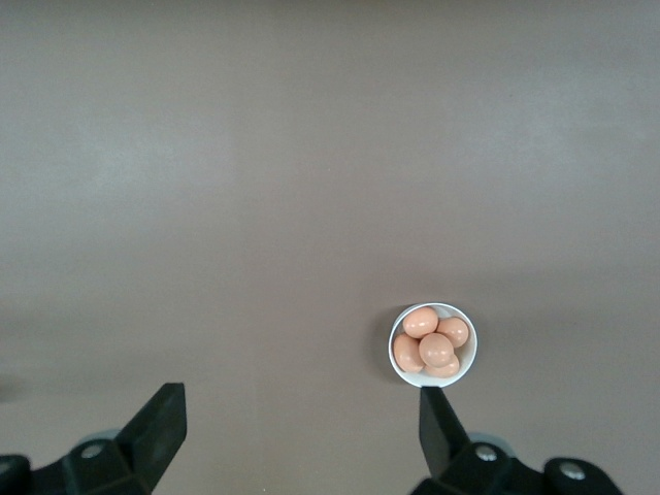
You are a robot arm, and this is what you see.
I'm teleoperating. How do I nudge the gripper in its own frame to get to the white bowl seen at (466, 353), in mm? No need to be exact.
right by 198; down by 126; forward by 367
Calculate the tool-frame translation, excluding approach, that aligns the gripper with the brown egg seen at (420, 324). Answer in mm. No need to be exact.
right by 130; down by 81
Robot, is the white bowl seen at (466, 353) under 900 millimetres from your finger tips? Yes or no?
yes
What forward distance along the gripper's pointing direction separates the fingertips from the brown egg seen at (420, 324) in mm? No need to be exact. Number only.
355
